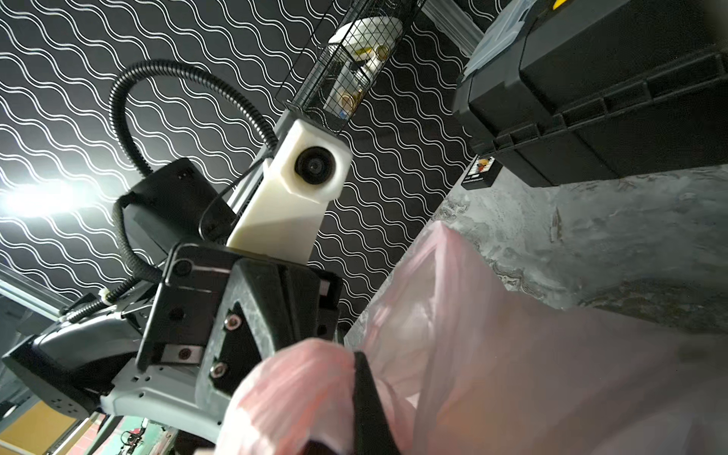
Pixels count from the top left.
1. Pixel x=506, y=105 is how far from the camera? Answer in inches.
10.8
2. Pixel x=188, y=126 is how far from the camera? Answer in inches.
21.5
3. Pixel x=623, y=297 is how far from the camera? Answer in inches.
8.6
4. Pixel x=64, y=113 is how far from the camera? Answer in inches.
20.0
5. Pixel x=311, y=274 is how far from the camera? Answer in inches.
5.8
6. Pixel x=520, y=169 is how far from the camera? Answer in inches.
13.7
